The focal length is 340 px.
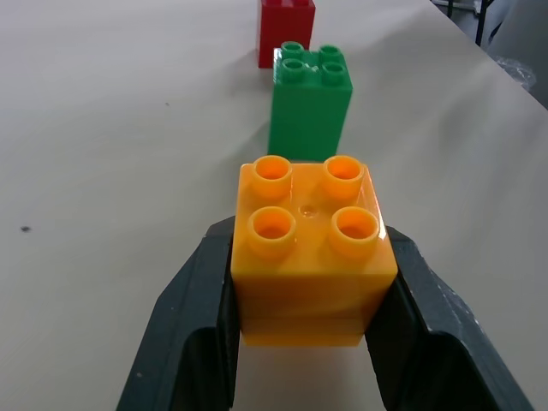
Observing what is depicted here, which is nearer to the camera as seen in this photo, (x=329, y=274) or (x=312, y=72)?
(x=329, y=274)

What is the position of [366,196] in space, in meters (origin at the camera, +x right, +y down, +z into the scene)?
(0.022, -0.002, 0.081)

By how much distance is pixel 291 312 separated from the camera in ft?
0.243

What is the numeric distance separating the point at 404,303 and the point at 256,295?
29 millimetres

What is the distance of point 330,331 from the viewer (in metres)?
0.079

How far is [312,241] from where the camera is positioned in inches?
2.76

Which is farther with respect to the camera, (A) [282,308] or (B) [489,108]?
(B) [489,108]

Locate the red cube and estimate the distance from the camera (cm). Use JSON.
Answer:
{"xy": [285, 33], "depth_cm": 20.1}

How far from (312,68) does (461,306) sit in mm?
110

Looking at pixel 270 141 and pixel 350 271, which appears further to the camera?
pixel 270 141

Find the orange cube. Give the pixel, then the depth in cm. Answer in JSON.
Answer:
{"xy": [307, 249], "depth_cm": 6.9}

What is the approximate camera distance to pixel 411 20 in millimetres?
281

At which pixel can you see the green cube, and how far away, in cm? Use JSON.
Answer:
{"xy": [309, 101], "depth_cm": 13.6}

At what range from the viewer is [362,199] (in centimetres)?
8.1

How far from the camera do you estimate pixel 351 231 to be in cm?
7.3

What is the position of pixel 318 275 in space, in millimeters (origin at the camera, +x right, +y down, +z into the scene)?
(9, 13, 65)

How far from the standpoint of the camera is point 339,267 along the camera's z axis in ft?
0.216

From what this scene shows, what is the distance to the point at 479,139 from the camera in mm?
172

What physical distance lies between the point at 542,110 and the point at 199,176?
0.200 meters

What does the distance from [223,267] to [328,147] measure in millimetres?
98
